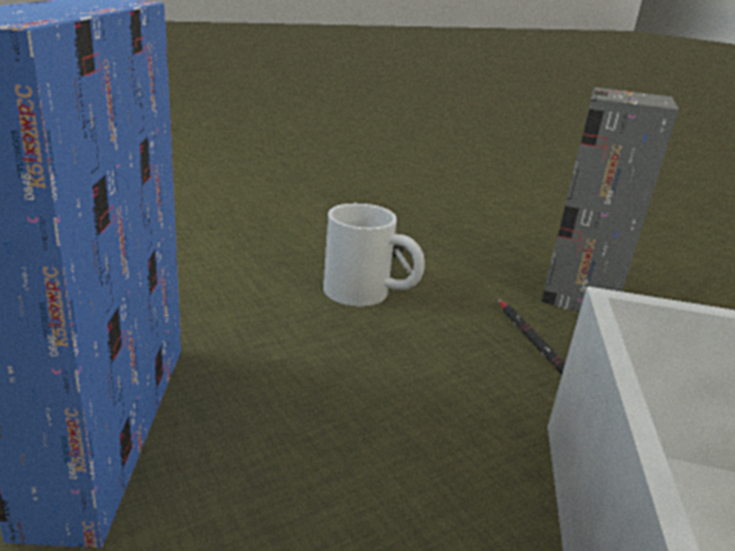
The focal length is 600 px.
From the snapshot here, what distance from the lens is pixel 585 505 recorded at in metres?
0.34

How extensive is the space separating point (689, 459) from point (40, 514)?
42.1 cm

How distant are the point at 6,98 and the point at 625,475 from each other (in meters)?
0.31

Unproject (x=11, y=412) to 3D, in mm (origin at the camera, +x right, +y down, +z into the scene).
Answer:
(-175, 67, 288)

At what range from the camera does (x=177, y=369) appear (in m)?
0.48

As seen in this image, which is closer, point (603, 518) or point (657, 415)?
point (603, 518)

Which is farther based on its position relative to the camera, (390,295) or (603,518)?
(390,295)

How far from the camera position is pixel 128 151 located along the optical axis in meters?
0.33

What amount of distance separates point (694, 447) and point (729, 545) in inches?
2.80

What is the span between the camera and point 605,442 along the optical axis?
32.1 centimetres

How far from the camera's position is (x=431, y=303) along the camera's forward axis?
24.46 inches

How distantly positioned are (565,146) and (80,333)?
116.8cm

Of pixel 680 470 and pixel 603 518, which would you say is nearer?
pixel 603 518

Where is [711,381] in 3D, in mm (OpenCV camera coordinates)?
(226, 69, 415)

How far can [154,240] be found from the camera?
0.40 m

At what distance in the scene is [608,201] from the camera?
580mm

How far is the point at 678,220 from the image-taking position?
0.92 meters

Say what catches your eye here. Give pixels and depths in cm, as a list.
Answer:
- mug [364,255]: 57.7 cm
- box [608,194]: 57.7 cm
- pen [534,338]: 56.4 cm
